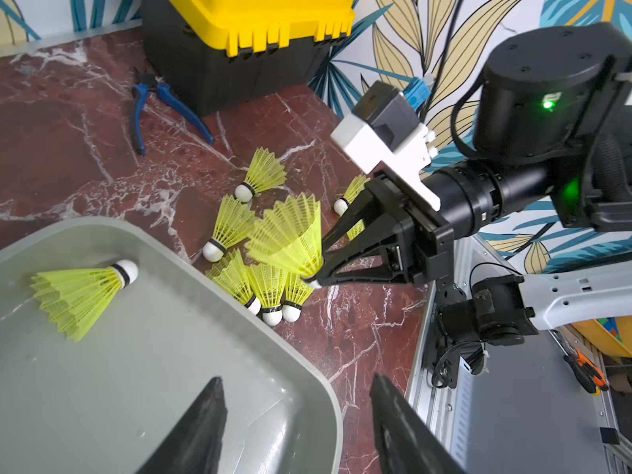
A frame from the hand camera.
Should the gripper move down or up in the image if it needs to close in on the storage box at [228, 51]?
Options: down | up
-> up
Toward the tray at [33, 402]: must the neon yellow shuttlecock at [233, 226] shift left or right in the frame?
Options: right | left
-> left
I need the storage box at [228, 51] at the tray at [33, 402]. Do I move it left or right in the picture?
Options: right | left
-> left
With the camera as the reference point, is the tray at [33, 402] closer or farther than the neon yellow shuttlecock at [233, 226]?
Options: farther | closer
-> closer
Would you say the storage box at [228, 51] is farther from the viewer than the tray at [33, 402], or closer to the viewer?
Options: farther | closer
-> farther
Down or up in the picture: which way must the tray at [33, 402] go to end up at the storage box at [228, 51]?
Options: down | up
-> up
